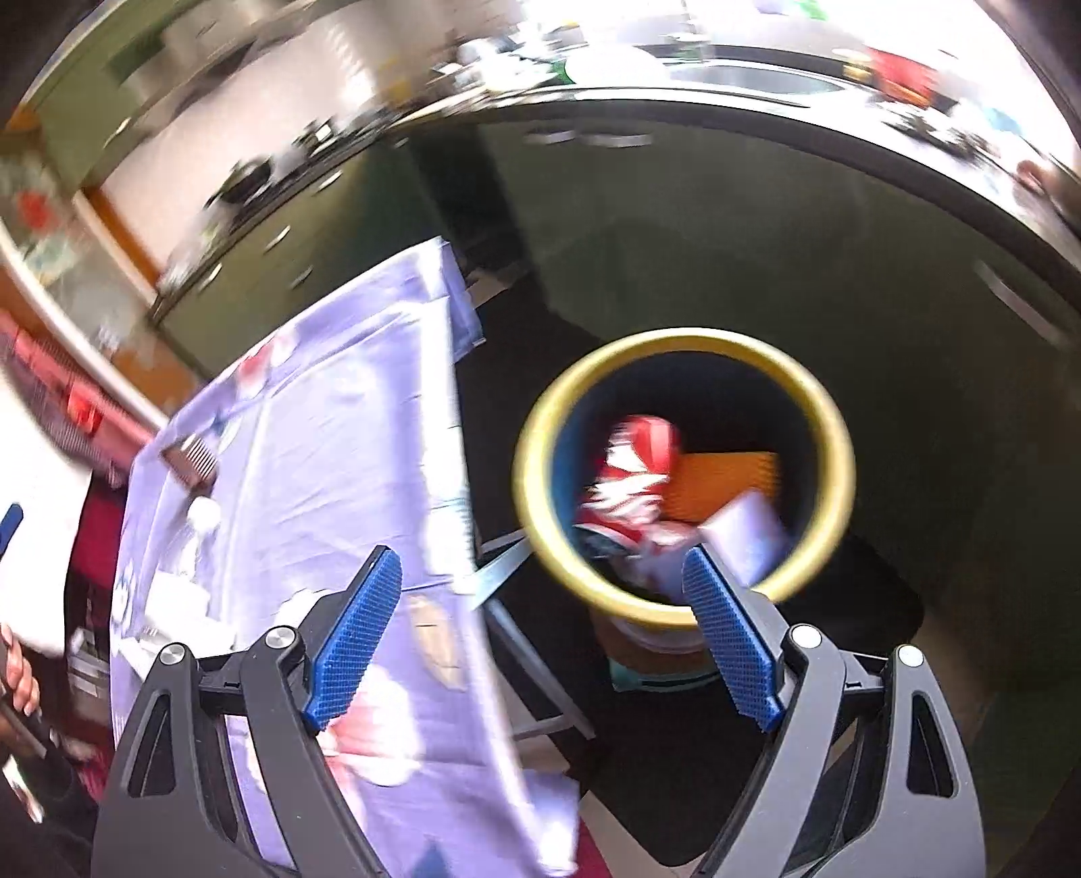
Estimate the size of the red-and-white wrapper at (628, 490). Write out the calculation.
Actual size ≈ 12.6 cm
Edge pixels: (600, 557), (659, 418)
Size in pixels = √((659 − 600)² + (557 − 418)²) = 151 px
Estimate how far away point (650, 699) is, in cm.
69.8
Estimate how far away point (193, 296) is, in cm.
123.5
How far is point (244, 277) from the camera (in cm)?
134.9
